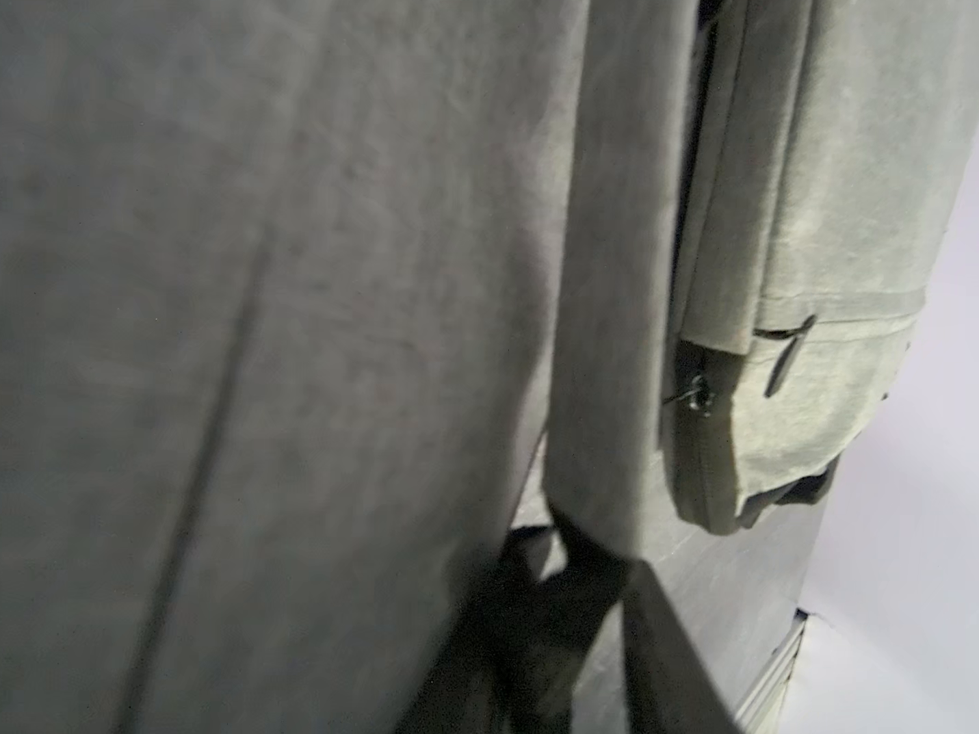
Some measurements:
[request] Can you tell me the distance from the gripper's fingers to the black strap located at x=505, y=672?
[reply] I'd put it at 2.4 centimeters.
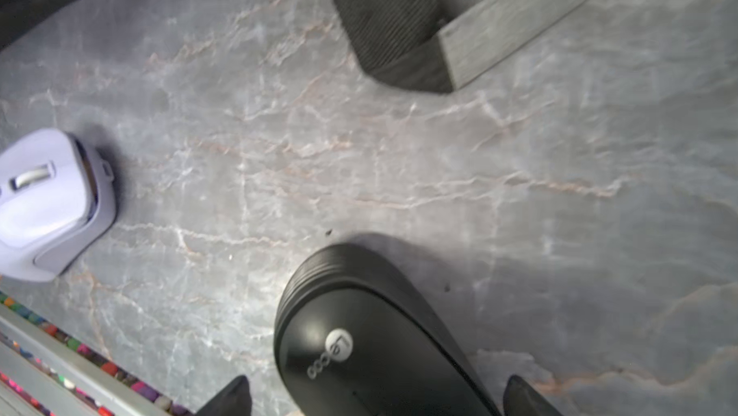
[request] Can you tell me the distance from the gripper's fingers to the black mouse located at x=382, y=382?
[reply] I'd put it at 1.1 centimeters.
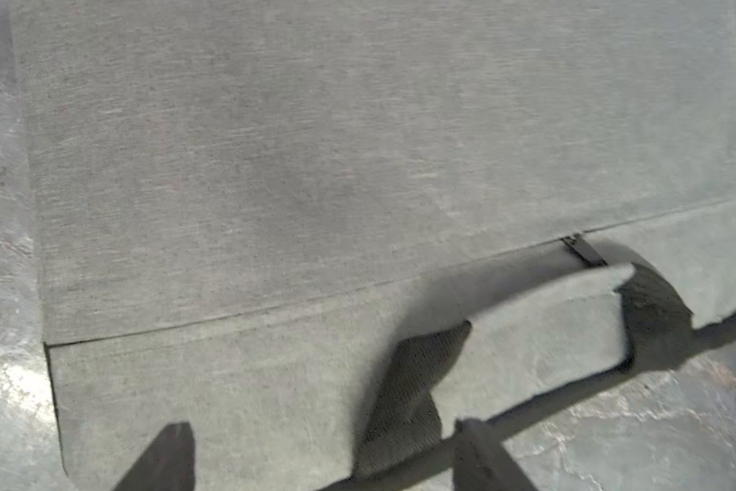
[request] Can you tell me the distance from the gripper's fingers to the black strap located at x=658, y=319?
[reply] I'd put it at 21.7 centimeters.
